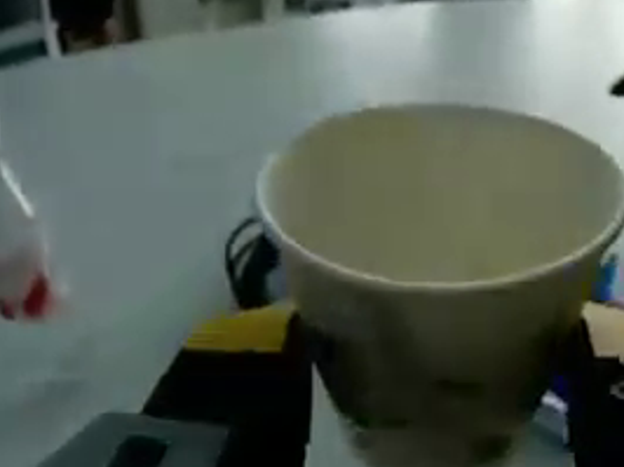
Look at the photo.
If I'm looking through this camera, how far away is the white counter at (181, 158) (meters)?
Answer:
0.554
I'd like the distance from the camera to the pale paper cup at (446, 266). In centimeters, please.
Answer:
13.3
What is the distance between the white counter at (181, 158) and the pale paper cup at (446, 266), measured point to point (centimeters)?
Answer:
46.8
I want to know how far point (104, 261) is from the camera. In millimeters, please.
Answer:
404
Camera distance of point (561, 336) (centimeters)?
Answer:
9.0
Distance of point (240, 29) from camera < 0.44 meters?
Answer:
No
